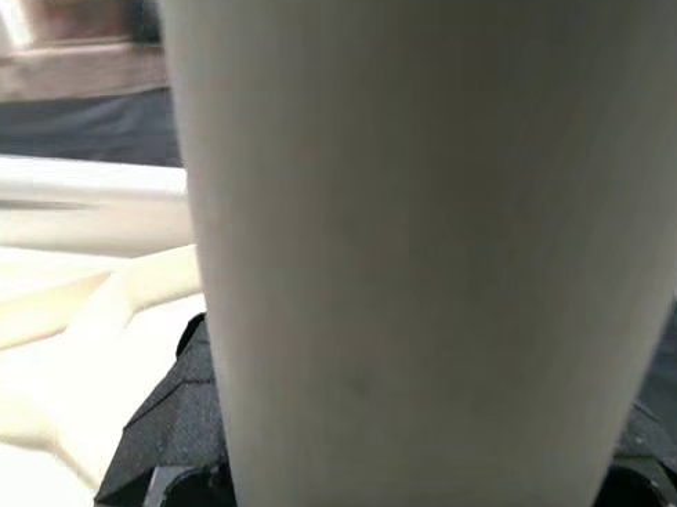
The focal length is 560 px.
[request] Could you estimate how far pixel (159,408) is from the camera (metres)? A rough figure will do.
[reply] 0.07 m
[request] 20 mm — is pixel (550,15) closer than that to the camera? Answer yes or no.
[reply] no
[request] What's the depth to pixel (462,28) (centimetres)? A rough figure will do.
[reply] 4 cm
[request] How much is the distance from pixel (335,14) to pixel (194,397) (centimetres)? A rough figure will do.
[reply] 5 cm
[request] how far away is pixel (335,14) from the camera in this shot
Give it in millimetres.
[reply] 36 mm
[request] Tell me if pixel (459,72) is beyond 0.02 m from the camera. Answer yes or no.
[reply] yes
